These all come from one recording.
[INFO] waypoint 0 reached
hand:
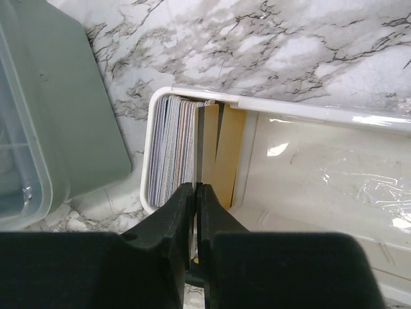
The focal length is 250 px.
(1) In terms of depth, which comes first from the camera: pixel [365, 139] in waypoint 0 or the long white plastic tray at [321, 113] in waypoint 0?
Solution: the long white plastic tray at [321, 113] in waypoint 0
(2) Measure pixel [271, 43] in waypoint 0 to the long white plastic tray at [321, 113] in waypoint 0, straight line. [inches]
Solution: ~3.8 inches
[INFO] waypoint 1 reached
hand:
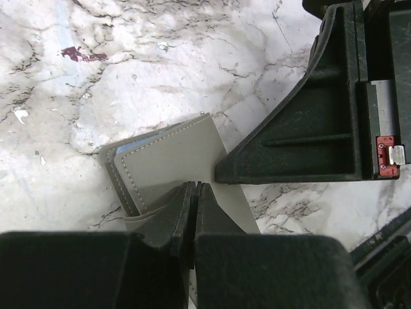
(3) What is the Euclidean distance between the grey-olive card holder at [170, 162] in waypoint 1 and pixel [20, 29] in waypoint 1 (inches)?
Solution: ~4.4 inches
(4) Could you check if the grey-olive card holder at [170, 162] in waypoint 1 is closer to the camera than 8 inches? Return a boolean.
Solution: true
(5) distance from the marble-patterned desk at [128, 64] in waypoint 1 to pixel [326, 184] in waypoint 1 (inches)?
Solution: ~8.4 inches
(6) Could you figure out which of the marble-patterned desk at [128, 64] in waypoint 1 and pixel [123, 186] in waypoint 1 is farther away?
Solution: the marble-patterned desk at [128, 64] in waypoint 1
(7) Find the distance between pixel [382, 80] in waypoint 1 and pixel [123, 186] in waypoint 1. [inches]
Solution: ~5.8 inches
